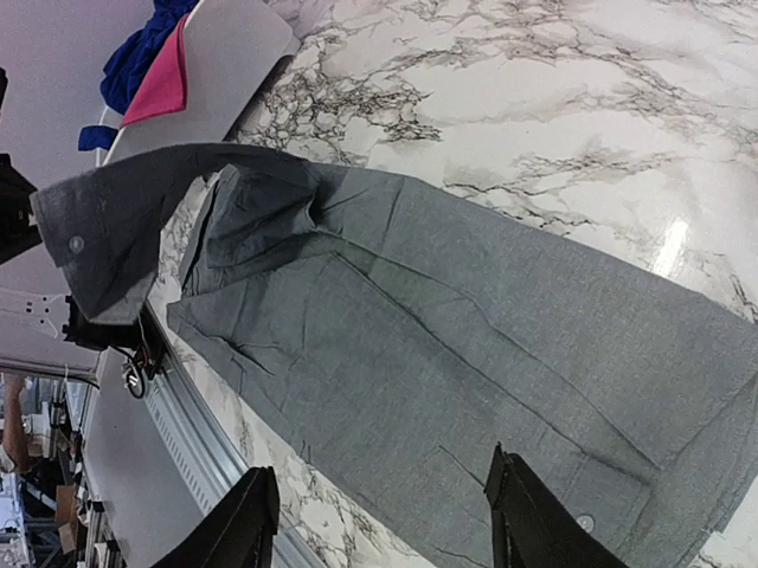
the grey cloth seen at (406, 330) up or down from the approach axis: down
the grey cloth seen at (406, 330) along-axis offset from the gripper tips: 199 millimeters
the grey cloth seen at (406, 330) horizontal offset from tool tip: right: 29 millimeters
